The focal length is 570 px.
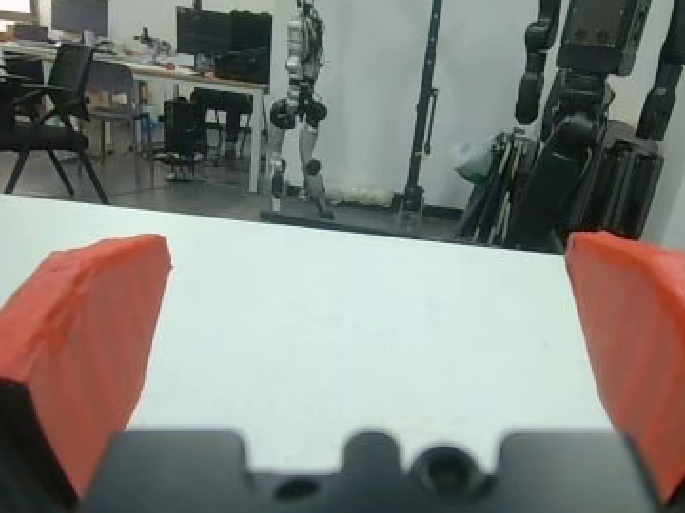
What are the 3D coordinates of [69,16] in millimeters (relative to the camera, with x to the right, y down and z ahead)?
(-2034, -1788, 4452)

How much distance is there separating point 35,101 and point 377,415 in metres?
3.05

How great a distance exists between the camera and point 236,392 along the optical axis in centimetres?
33.4

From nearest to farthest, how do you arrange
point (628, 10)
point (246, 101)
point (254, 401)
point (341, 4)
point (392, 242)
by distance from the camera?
1. point (254, 401)
2. point (392, 242)
3. point (628, 10)
4. point (341, 4)
5. point (246, 101)

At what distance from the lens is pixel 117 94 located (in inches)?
160.74

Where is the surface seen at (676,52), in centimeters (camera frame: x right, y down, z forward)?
(98.5, -60.1, 168.0)

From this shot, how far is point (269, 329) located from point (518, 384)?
181mm

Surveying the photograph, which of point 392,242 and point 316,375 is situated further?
point 392,242

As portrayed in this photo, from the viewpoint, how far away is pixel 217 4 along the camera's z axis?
14.006 ft

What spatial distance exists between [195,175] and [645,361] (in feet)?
14.03

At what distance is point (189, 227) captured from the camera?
632 millimetres

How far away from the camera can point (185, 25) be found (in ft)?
13.86

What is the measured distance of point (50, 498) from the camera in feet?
0.27

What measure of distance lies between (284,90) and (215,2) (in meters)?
1.41

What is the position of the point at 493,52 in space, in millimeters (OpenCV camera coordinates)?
(814, -1093, 3104)

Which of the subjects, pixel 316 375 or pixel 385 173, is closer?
pixel 316 375

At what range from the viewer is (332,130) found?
3.42m

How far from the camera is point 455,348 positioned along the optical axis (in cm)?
41.5

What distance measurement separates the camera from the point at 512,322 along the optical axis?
0.47m

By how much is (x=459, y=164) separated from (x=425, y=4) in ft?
2.81

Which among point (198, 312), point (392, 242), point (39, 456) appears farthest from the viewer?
point (392, 242)

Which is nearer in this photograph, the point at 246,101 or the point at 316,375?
the point at 316,375

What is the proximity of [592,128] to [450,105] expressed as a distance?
1.56m
